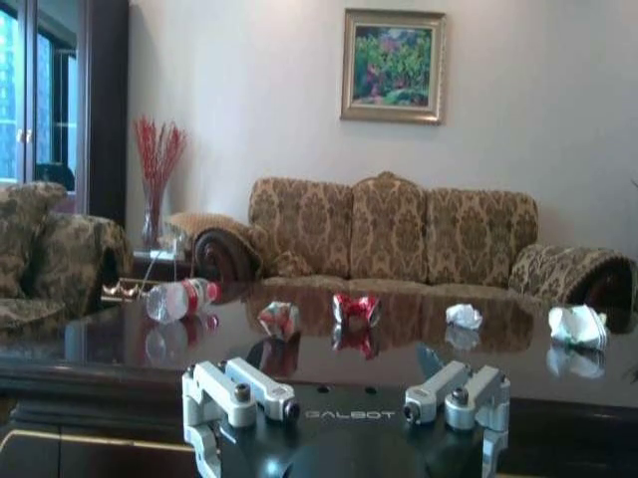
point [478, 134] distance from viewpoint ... 2.5 metres.
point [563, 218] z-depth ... 2.4 metres.
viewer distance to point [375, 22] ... 2.5 metres.
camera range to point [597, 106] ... 2.4 metres.
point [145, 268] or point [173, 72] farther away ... Point [173, 72].
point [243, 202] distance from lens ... 2.6 metres.
